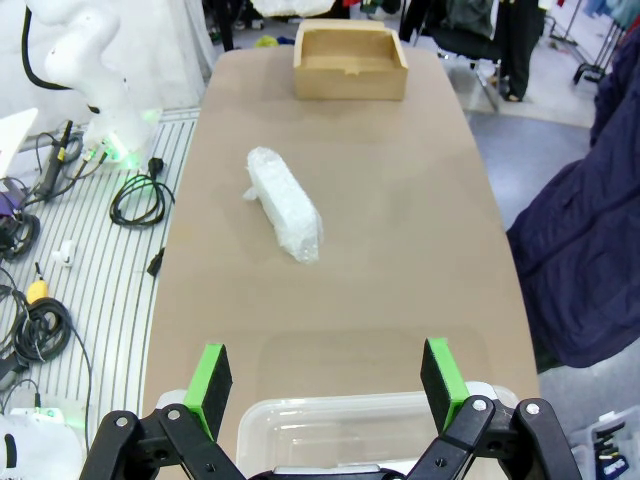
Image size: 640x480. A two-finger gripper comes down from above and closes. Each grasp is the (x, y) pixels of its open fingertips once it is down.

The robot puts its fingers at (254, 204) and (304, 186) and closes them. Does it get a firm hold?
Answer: Yes

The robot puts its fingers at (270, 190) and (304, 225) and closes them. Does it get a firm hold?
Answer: No

